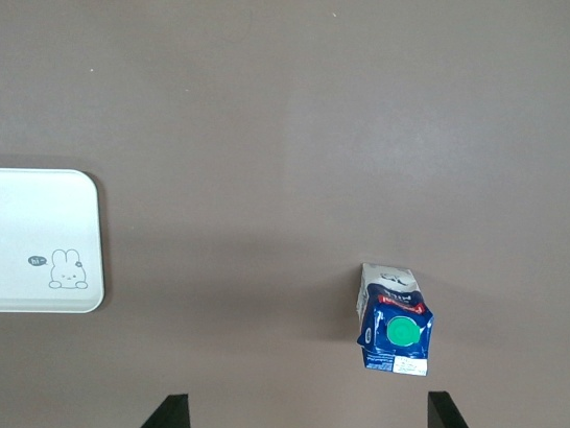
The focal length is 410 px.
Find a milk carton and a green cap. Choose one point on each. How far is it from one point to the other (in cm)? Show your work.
Milk carton: pixel (394, 313), depth ≈ 45.2 cm
Green cap: pixel (403, 333), depth ≈ 43.8 cm
Offset across the image ≈ 2.1 cm
Depth offset = 45.2 - 43.8 = 1.4 cm
Distance = √(offset across the image² + depth offset²) = √(2.1² + 1.4²) = 2.5 cm
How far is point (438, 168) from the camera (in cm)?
61.3
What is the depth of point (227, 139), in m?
0.601
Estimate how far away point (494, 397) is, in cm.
67.7
